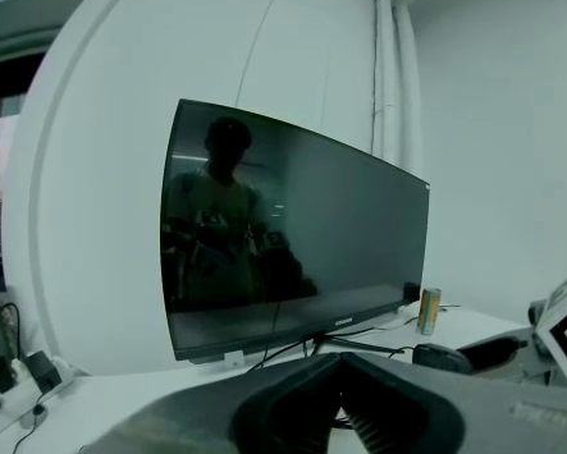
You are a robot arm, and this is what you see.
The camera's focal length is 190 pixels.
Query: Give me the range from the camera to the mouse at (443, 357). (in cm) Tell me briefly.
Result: Maybe 12.4 centimeters.
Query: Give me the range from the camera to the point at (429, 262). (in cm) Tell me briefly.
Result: The depth is 76.2 centimeters.
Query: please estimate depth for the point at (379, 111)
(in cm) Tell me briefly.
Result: Depth: 64.7 centimeters.
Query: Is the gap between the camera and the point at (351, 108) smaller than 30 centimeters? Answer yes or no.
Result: No.
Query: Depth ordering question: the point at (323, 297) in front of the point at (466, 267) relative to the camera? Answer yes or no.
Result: Yes.
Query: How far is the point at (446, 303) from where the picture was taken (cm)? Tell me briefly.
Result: The depth is 63.5 centimeters.
